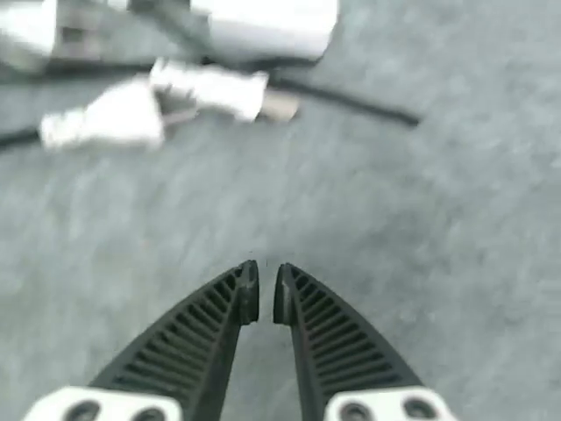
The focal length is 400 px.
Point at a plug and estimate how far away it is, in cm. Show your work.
Pixel: (211, 87)
Edge pixels: (150, 82), (298, 102)
Apparent size = √((298 - 150)² + (102 - 82)²) = 149 px
True size ≈ 6.0 cm
Depth = focal length · true size / apparent size = 400 · 6.0 / 149 = 16.1 cm
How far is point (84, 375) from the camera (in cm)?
13.3
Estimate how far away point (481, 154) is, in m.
0.187
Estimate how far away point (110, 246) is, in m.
0.144
